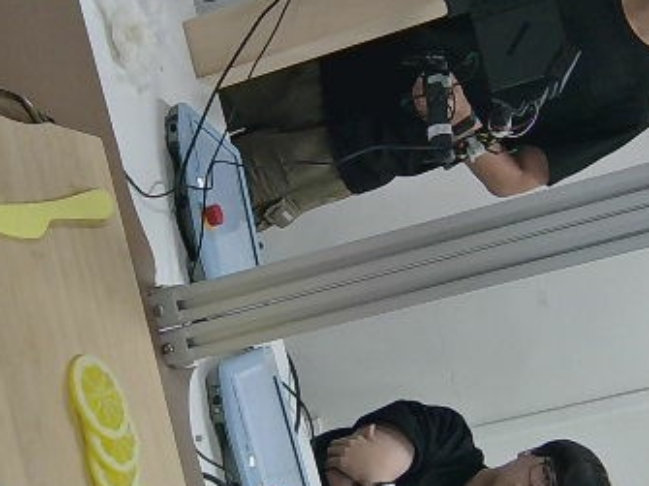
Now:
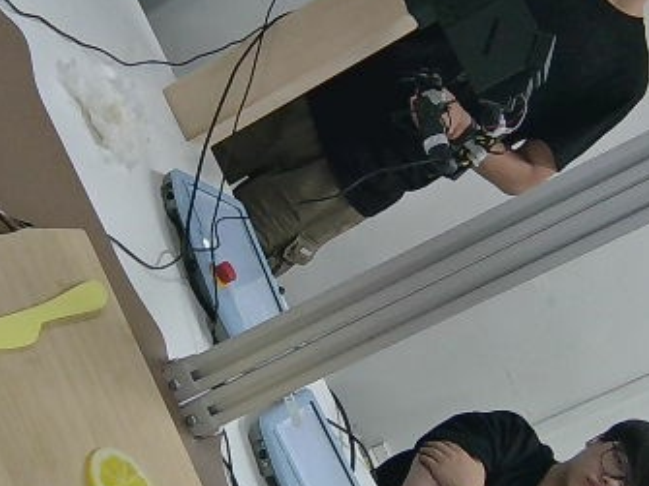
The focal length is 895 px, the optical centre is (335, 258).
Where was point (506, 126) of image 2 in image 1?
[512, 130]
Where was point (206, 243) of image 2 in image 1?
[200, 182]
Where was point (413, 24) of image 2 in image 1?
[444, 10]
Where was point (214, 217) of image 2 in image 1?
[212, 159]
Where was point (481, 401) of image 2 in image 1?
[425, 394]
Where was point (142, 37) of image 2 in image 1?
out of view
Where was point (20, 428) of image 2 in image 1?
[15, 317]
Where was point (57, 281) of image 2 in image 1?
[69, 182]
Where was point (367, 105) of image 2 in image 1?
[377, 82]
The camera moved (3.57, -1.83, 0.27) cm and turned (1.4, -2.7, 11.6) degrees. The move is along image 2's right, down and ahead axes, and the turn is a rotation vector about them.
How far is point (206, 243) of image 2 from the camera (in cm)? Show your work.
Match in image 1: (200, 182)
Lens distortion: small
Without the rotation = (200, 182) rotated by (-1.4, 2.7, -11.6) degrees = (233, 228)
Parallax in x = 233 - 206 = 27 px
Pixels from centre = 233 - 335 = -102 px
Depth = (focal length · move right - pixels from centre · move ahead) / parallax = (895 · 3.57 - (-102) · 0.27) / 27 = (3195.15 - (-27.54)) / 27 = 3222.69 / 27 = 119.4 cm
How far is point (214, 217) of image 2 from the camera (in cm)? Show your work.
Match in image 1: (212, 159)
Lens distortion: small
Without the rotation = (212, 159) rotated by (-1.4, 2.7, -11.6) degrees = (240, 204)
Parallax in x = 240 - 214 = 26 px
Pixels from centre = 240 - 335 = -95 px
Depth = (focal length · move right - pixels from centre · move ahead) / parallax = (895 · 3.57 - (-95) · 0.27) / 26 = (3195.15 - (-25.65)) / 26 = 3220.8 / 26 = 123.9 cm
